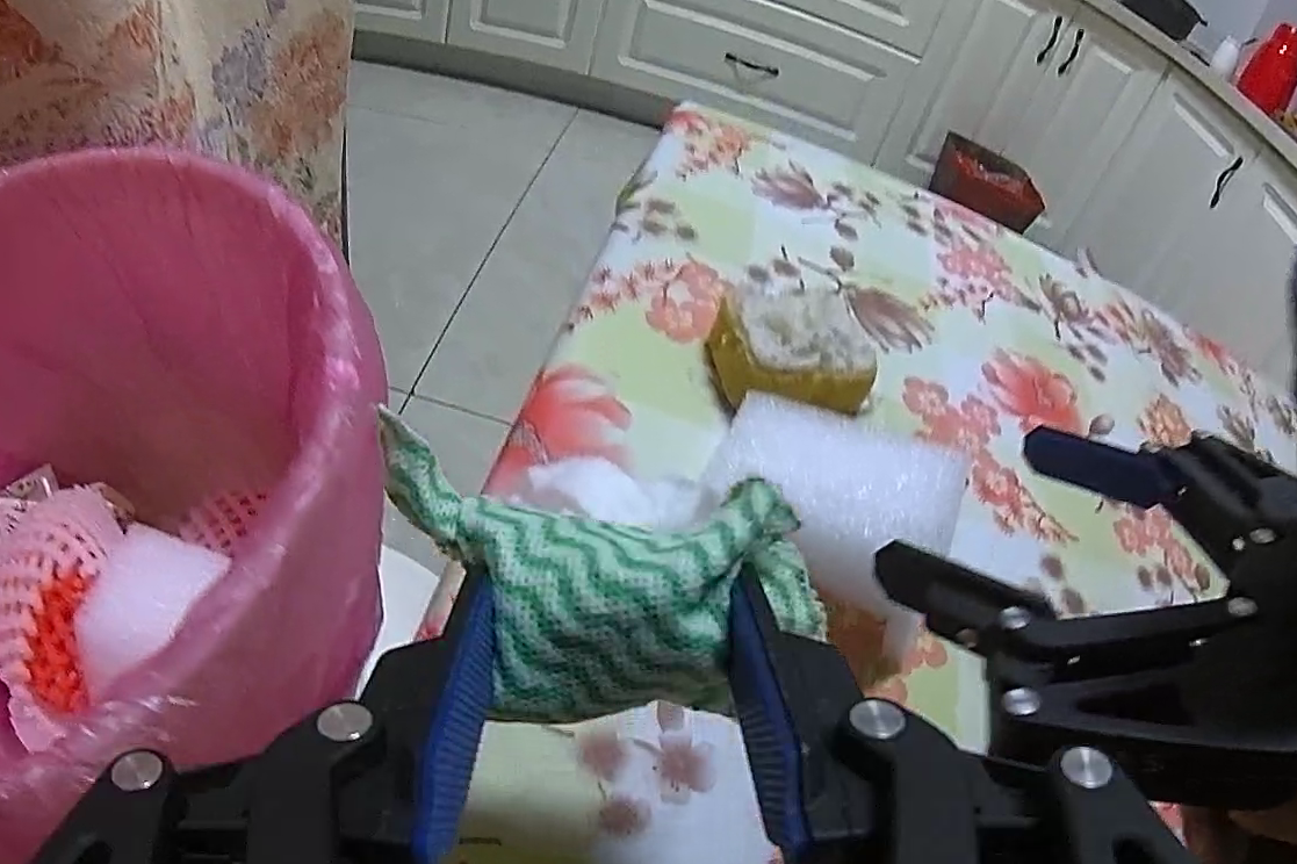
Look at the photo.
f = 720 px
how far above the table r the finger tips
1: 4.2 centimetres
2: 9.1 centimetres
2
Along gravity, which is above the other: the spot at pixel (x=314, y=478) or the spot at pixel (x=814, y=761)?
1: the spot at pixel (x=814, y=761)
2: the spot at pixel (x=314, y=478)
1
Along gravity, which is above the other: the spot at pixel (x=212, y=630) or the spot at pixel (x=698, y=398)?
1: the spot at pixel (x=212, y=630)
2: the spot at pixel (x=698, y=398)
1
